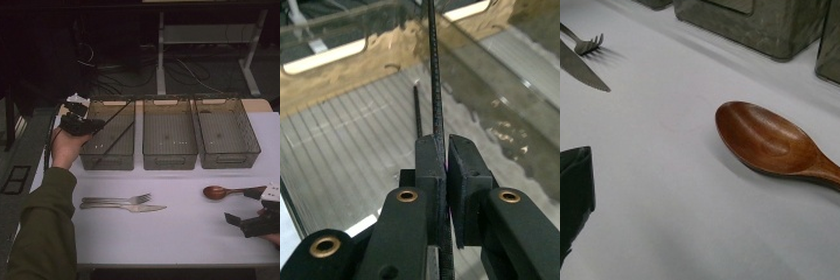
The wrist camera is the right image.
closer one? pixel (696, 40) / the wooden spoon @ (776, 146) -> The wooden spoon @ (776, 146).
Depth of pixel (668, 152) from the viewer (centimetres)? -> 18.0 centimetres.
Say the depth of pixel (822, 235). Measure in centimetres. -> 13.3 centimetres.
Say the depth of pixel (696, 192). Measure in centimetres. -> 15.8 centimetres.
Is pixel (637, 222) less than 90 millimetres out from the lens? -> Nope.
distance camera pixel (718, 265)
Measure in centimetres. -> 13.0 centimetres.
